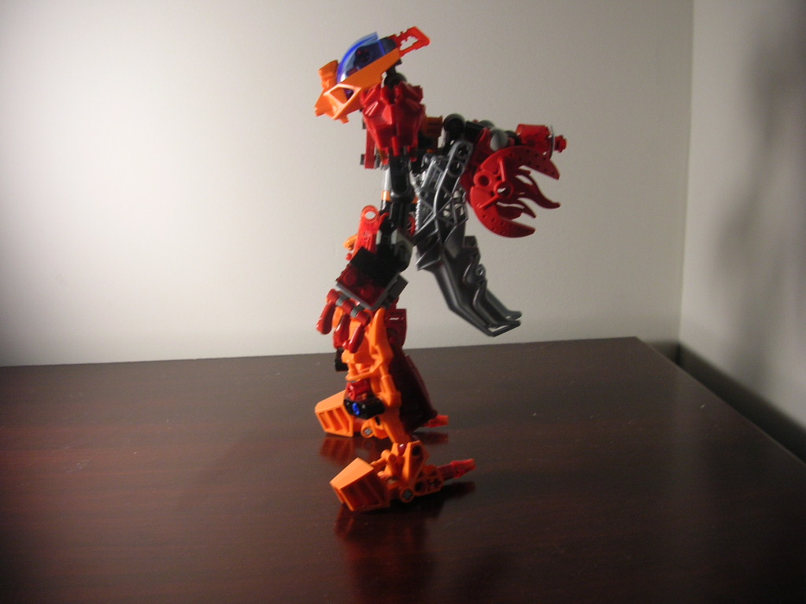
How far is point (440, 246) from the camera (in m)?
0.34
